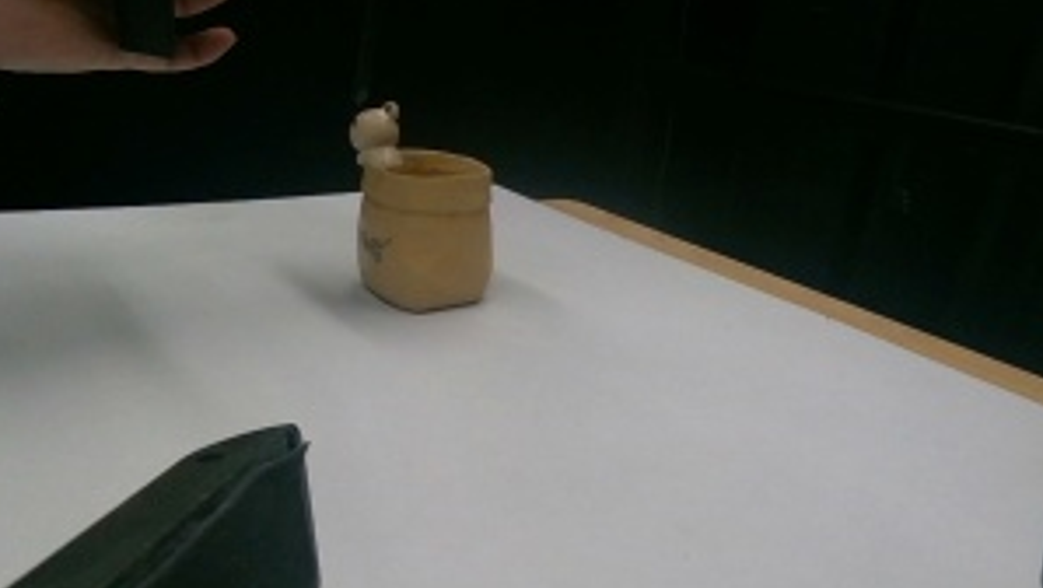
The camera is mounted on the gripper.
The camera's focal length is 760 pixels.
Before I do anything, I need to know how wide the cup at x=425, y=260 is.
7.2 cm.
